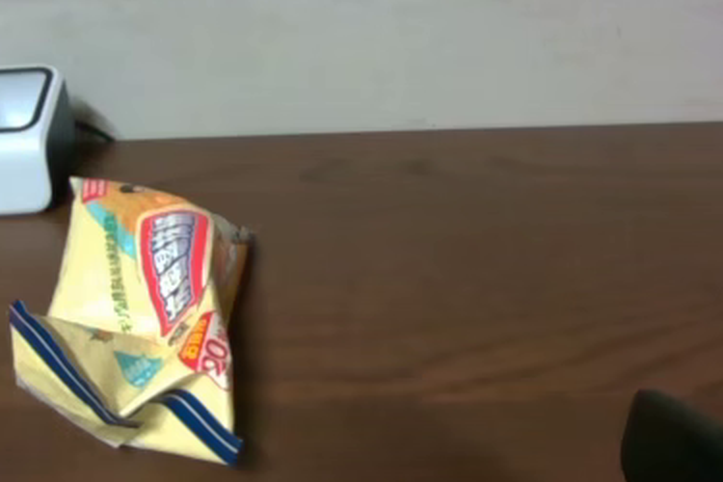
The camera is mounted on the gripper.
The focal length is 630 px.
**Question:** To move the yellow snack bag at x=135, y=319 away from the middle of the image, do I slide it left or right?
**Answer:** left

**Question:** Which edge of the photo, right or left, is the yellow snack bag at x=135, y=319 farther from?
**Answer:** right

